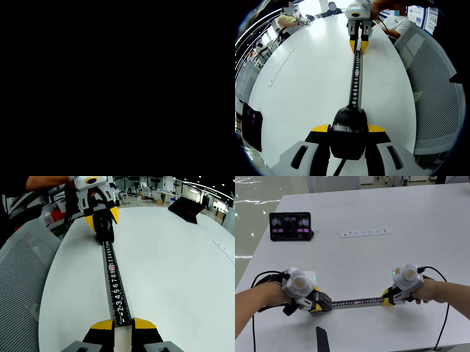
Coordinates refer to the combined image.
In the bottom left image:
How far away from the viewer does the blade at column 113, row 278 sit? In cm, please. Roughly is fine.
16 centimetres
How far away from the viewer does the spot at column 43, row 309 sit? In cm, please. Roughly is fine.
13 centimetres
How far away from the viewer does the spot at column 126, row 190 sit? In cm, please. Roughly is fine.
387 centimetres
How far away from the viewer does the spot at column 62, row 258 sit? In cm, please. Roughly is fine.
24 centimetres
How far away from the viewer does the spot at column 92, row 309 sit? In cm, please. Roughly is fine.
13 centimetres
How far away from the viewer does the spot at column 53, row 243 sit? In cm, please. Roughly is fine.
30 centimetres
